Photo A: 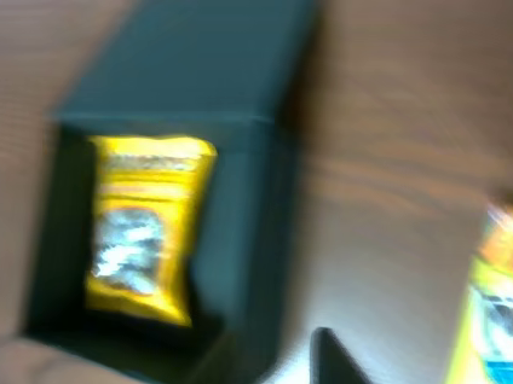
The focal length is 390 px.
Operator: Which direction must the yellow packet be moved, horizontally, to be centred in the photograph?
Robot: right
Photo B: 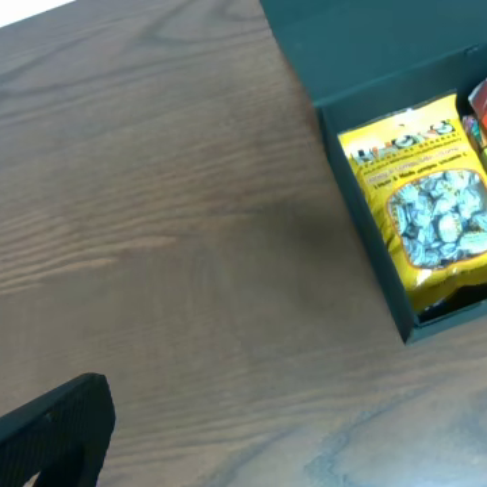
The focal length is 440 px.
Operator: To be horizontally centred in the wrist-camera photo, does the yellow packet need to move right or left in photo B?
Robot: left
